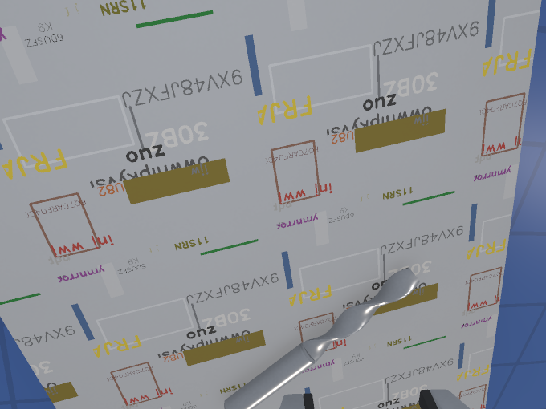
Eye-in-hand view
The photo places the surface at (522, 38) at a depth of 0.11 meters.
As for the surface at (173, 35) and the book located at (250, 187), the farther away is the book located at (250, 187).
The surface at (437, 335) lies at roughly 0.16 meters from the camera.
